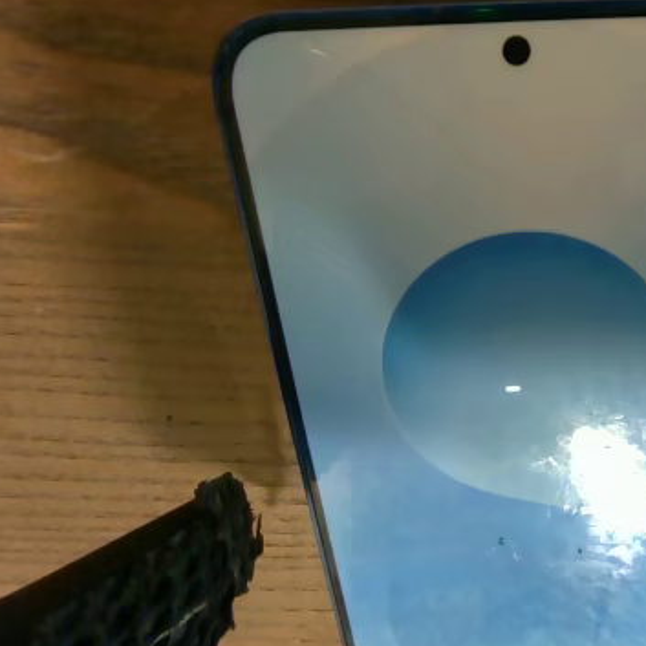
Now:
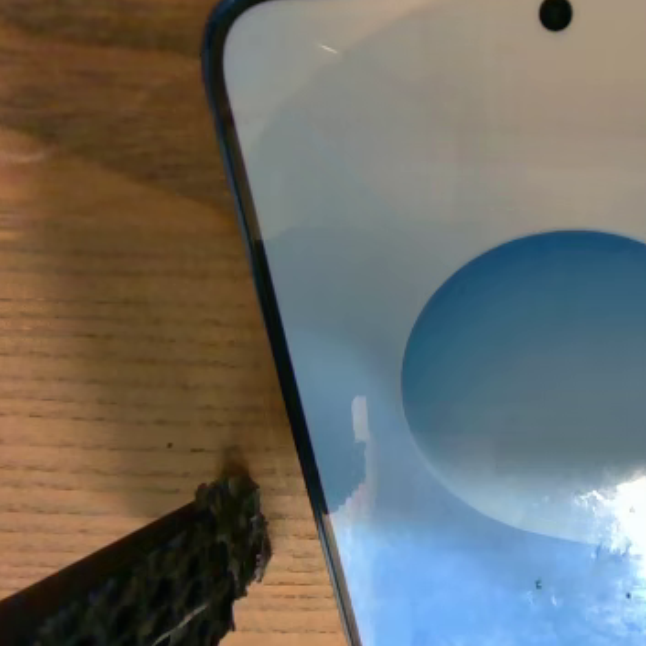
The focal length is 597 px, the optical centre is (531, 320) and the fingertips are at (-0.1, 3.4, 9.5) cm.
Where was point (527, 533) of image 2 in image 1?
[492, 495]
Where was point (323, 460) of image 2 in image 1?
[310, 432]
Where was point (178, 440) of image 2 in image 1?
[177, 413]
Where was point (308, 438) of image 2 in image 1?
[299, 413]
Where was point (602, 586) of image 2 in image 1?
[557, 542]
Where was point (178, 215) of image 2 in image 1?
[182, 211]
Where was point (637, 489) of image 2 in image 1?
[587, 455]
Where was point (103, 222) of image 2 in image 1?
[113, 216]
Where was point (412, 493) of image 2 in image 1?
[391, 460]
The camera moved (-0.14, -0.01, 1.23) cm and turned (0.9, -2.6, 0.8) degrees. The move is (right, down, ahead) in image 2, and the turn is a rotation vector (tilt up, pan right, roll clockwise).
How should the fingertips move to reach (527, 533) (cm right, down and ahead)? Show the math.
Same point in image 1: (492, 495)
Lens distortion: small
Corrected for the turn = (492, 495) rotated by (-0.9, 2.6, -0.8) degrees = (522, 505)
Parallax in y = 505 - 533 = -28 px
Pixels from centre = 505 - 320 = 185 px
Depth = (focal length × move down - pixels from centre × move ahead) / parallax = (597 × (-0.01) - 185 × 1.23) / (-28) = (-5.97 - 227.55) / (-28) = -233.52 / (-28) = 8.3 cm
Right of the camera = (x - centre x) × depth / focal length = (527 - 531) × 8.3 / 597 = -0.1 cm
Down from the camera = (y - centre y) × depth / focal length = (533 - 320) × 8.3 / 597 = 3.0 cm
Offset = (right, down, depth) - fingertips = (-0.1, 3.0, 8.3) - (-0.1, 3.4, 9.5) = (0.0, -0.4, -1.2) cm
If I closed now, would that point be between the fingertips? yes
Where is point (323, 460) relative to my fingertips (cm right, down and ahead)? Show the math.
Same point in image 1: (310, 432)
Lens distortion: small
Corrected for the turn = (310, 432) rotated by (-0.9, 2.6, -0.8) degrees = (341, 443)
Parallax in x = 341 - 323 = 18 px
Pixels from centre = 341 - 531 = -190 px
Depth = (focal length × move right - pixels from centre × move ahead) / parallax = (597 × (-0.14) - (-190) × 1.23) / 18 = (-83.58 - (-233.7)) / 18 = 150.12 / 18 = 8.3 cm
Right of the camera = (x - centre x) × depth / focal length = (323 - 531) × 8.3 / 597 = -2.9 cm
Down from the camera = (y - centre y) × depth / focal length = (460 - 320) × 8.3 / 597 = 1.9 cm
Offset = (right, down, depth) - fingertips = (-2.9, 1.9, 8.3) - (-0.1, 3.4, 9.5) = (-2.8, -1.5, -1.2) cm
If I closed now, would that point be between the fingertips? maybe
